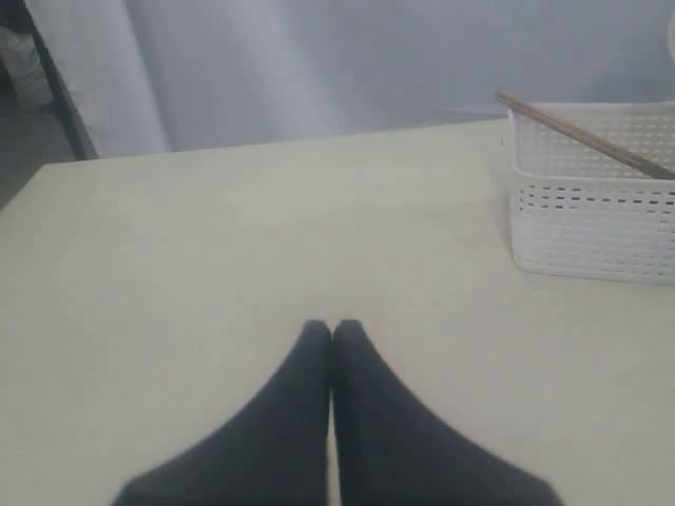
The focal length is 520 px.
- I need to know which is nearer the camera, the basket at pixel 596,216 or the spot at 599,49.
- The basket at pixel 596,216
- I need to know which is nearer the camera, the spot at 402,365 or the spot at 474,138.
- The spot at 402,365
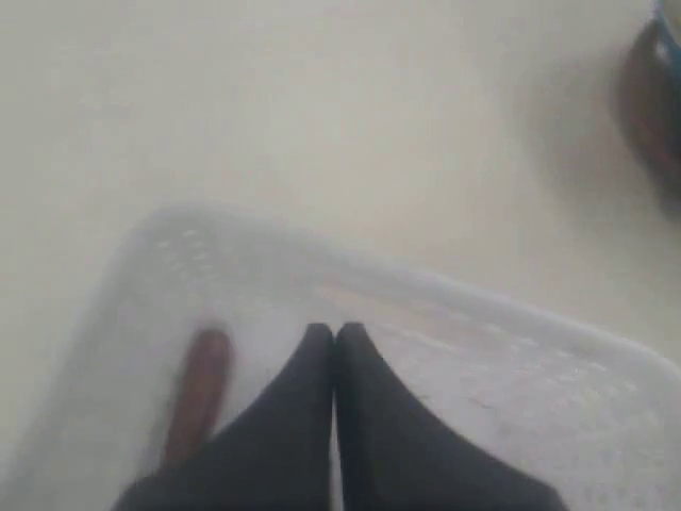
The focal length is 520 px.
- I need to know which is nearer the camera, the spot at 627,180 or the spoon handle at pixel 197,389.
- The spoon handle at pixel 197,389
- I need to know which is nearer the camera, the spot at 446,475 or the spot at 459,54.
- The spot at 446,475
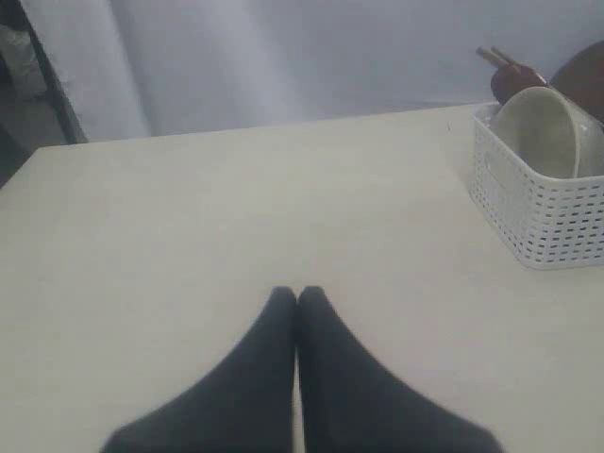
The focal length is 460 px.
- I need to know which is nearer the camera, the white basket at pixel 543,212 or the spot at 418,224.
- The white basket at pixel 543,212
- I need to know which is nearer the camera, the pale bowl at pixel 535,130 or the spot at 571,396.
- The spot at 571,396
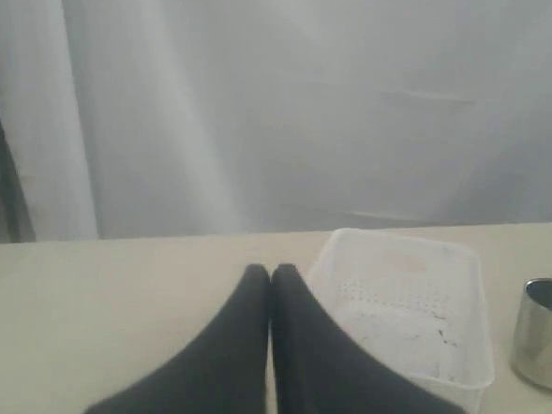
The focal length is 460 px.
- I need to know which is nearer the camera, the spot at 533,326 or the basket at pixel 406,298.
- The spot at 533,326
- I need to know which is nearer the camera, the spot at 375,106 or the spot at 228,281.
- The spot at 228,281
